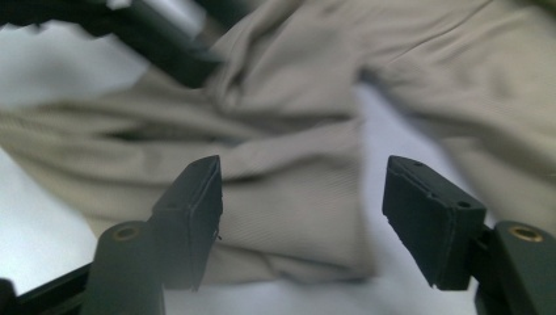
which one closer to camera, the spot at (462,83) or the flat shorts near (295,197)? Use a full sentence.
Of the spot at (462,83) and the flat shorts near (295,197), nearest the camera position is the flat shorts near (295,197).
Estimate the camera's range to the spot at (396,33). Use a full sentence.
The range from the camera to the spot at (396,33) is 181 millimetres.
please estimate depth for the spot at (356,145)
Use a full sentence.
From where the picture was taken, the spot at (356,145) is about 112 millimetres away.
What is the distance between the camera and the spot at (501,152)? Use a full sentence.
The spot at (501,152) is at a depth of 120 millimetres.
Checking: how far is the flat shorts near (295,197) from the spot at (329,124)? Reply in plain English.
Straight-line distance, the flat shorts near (295,197) to the spot at (329,124): 41 millimetres.
